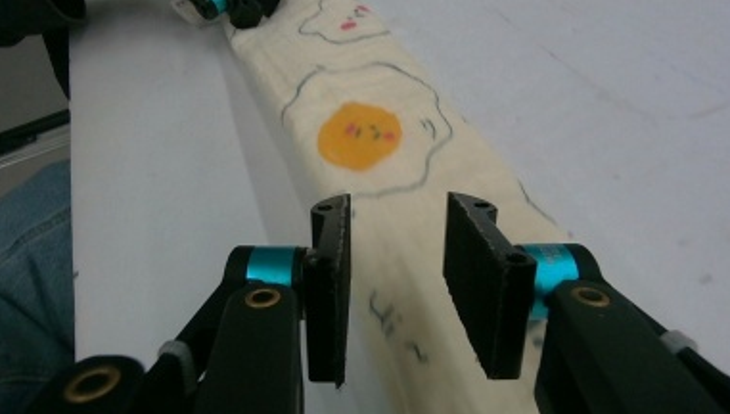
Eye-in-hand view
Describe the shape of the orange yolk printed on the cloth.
It is a roughly round blob with slightly uneven edges.
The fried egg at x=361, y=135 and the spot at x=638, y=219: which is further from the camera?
fried egg at x=361, y=135
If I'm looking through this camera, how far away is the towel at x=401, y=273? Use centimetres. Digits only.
15.9
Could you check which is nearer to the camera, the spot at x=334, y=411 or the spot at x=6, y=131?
spot at x=334, y=411
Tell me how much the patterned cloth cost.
The photo can't show what the cloth cost, so I can't tell.
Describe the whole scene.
A long strip of cream cloth printed with cartoon eggs lies across a pale surface. Two black gripper fingers with bright blue parts reach in from the bottom, and another dark device with a touch of blue is at the far end of the cloth. Some blue denim is visible at the left edge.
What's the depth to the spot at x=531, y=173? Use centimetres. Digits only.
18.0
